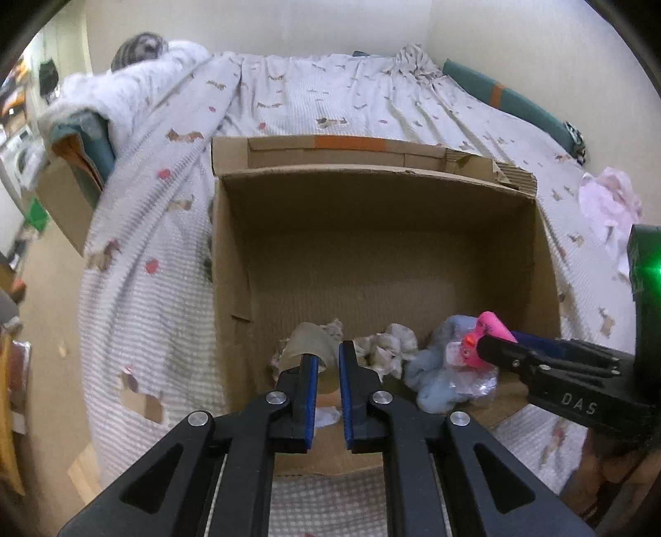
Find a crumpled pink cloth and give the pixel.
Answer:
(612, 207)

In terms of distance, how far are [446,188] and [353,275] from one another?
119 mm

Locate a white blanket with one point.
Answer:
(124,99)

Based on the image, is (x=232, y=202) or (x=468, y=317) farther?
(x=468, y=317)

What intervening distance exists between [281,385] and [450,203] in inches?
7.79

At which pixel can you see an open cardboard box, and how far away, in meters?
[384, 231], 0.257 meters

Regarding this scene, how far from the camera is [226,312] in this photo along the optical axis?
13.5 cm

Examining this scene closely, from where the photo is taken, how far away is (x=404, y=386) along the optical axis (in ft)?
0.719

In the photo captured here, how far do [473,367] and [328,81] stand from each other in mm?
985

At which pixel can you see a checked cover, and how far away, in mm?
(157, 264), 266 mm

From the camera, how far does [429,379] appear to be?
195 millimetres

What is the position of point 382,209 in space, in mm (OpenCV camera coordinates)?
(47, -61, 208)

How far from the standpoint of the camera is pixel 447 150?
1.040 ft

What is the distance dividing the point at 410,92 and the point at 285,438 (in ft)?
3.790

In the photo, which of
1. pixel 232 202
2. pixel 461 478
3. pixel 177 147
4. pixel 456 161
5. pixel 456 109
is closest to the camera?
pixel 461 478

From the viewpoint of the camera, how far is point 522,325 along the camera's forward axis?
214 millimetres

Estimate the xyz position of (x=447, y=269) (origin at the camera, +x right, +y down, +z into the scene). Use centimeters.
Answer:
(13.3, -1.2, 26.1)

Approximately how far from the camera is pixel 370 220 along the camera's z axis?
0.228m

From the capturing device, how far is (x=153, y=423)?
169 mm

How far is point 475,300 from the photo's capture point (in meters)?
0.258

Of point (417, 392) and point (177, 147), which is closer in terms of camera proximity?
point (417, 392)
